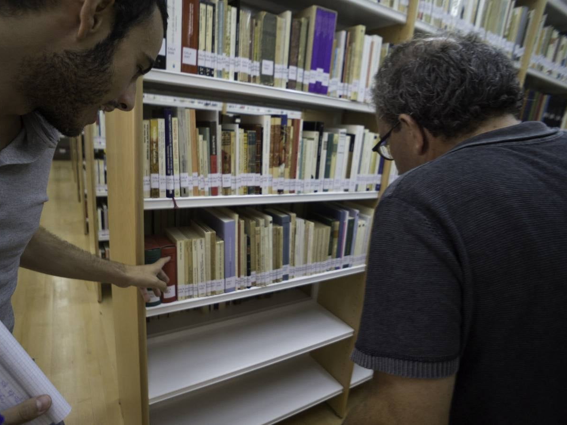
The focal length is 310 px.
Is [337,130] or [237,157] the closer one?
[237,157]

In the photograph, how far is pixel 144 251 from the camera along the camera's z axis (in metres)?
1.01

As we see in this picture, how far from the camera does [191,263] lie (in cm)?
110

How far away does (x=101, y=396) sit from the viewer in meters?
1.68

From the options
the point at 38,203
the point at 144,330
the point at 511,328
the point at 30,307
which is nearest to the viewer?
the point at 511,328

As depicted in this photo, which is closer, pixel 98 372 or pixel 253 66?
pixel 253 66

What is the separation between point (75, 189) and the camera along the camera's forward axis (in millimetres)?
6170

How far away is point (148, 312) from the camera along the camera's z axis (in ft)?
3.37

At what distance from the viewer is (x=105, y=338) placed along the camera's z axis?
2.13 meters

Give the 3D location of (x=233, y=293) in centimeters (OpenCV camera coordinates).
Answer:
(-20, 32, 120)

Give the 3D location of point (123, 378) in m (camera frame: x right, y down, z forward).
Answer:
(-0.76, 0.79, 1.43)

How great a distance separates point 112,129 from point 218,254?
2.09ft

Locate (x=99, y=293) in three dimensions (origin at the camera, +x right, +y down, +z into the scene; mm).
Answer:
(-1533, 677, 2497)

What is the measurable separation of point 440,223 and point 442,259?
2.3 inches

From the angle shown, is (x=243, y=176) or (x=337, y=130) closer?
(x=243, y=176)

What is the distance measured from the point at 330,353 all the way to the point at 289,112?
1.33 metres

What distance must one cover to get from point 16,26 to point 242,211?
0.94 meters

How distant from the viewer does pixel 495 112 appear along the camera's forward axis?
692mm

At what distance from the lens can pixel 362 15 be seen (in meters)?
1.38

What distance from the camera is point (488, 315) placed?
53 cm

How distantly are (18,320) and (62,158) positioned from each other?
872cm

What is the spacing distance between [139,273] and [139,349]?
0.30 metres

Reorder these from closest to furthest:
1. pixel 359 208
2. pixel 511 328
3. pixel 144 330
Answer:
1. pixel 511 328
2. pixel 144 330
3. pixel 359 208
